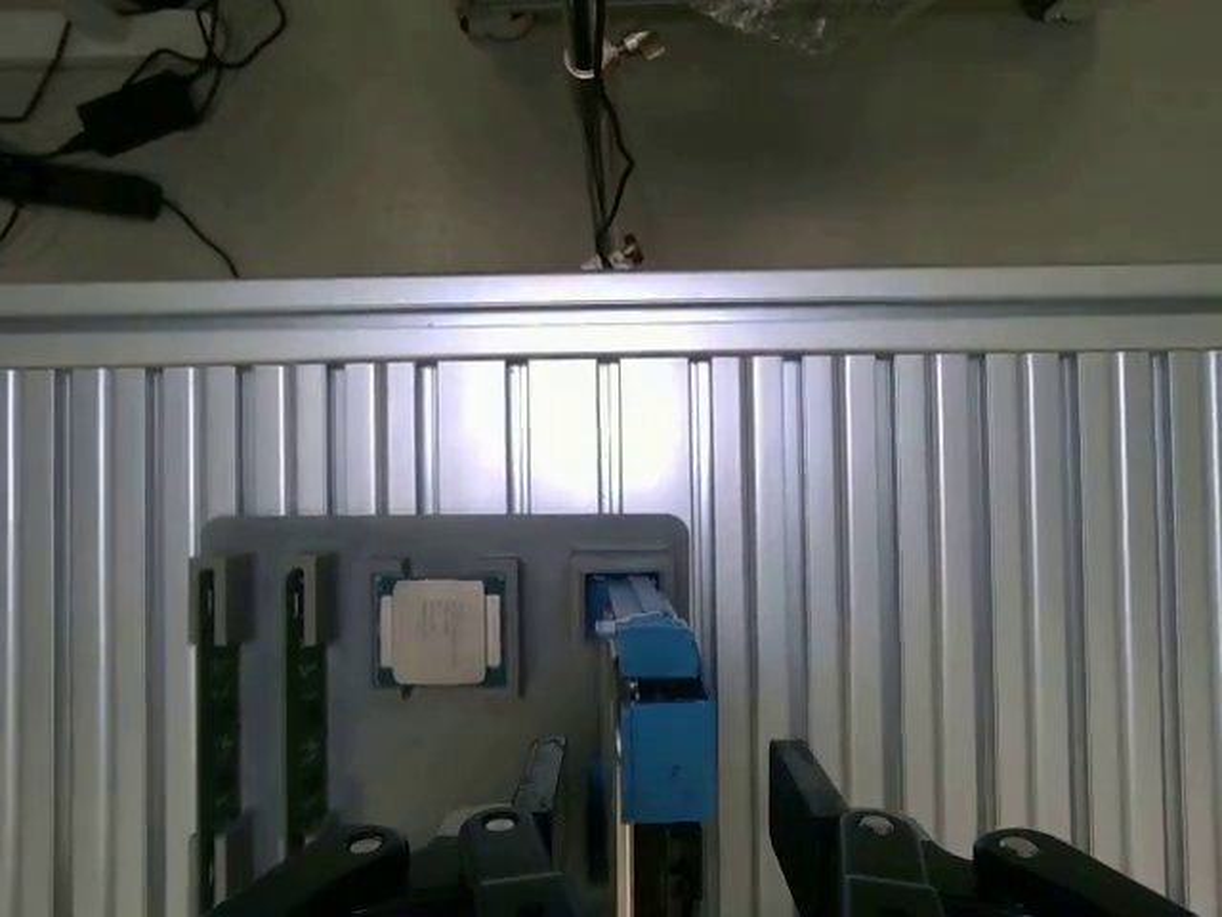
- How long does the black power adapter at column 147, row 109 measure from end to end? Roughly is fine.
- 20 centimeters.
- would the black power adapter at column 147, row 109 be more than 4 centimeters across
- yes
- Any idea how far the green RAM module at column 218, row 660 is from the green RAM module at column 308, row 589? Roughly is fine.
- They're about 5 centimeters apart.
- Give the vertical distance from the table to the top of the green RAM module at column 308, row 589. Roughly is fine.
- It reaches 3 centimeters.
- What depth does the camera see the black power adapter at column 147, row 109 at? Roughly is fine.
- The camera is 116 centimeters from the black power adapter at column 147, row 109.
